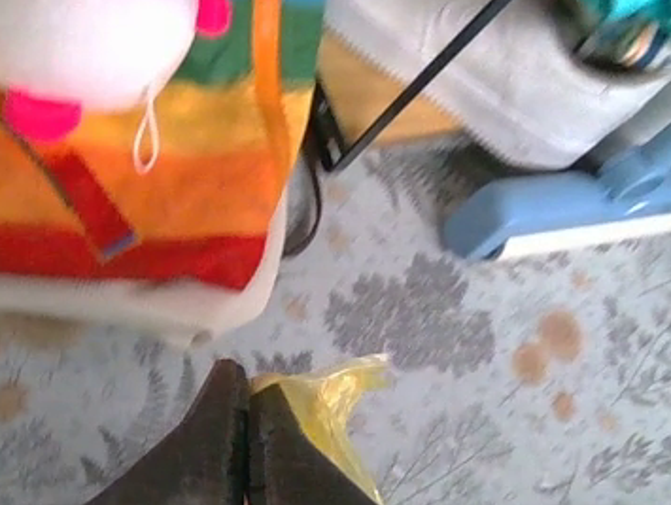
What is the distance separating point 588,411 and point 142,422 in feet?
1.120

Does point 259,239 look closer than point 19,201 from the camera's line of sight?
No

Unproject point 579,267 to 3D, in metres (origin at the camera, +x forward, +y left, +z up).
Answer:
(0.612, -0.193, -0.013)

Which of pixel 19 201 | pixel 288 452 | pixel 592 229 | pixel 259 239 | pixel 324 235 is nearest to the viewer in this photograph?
pixel 288 452

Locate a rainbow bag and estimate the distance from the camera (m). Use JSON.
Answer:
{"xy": [161, 203], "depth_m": 0.406}

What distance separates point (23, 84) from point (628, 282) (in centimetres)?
49.0

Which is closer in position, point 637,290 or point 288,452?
point 288,452

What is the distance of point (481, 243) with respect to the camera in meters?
0.533

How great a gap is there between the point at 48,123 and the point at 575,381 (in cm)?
41.7

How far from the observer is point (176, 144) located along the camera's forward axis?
1.399 feet

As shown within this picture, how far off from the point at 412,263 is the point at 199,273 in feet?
0.618

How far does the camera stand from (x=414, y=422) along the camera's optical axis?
492mm

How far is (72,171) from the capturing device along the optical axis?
0.387 metres

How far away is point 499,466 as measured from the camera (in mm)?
512

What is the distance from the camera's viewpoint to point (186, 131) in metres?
0.432

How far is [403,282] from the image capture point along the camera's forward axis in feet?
1.731

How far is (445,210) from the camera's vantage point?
0.568 metres

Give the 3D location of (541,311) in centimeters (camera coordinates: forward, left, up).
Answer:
(58.0, -15.6, -4.6)
